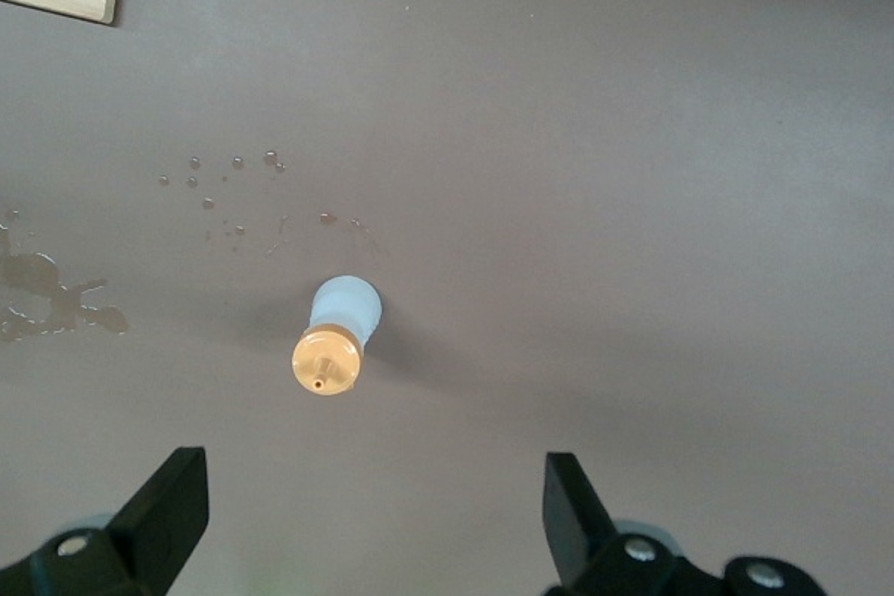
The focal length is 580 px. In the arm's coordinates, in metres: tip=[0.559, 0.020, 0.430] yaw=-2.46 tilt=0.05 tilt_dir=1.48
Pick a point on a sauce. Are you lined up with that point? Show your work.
Sauce: at (339, 337)
Going straight down, the gripper lands at: (419, 247)
Gap right in the image ≈ -0.058 m
Gap up in the image ≈ -0.048 m
Image right, in the arm's axes = (cos(yaw), sin(yaw)) = (cos(-2.46), sin(-2.46)) = (-0.777, -0.630)
Image up, in the arm's axes = (-sin(yaw), cos(yaw)) = (0.630, -0.777)
Move = gap right × image right + gap up × image up = -0.058 × (-0.777, -0.630) + (-0.048) × (0.630, -0.777) = (0.015, 0.074) m
Goal = tip + move = (0.559, 0.020) + (0.015, 0.074) = (0.574, 0.094) m
Length of the move = √(0.015² + 0.074²) = 0.076 m
Lined up (within 0.02 m)? 0.076 ≥ 0.02, so no
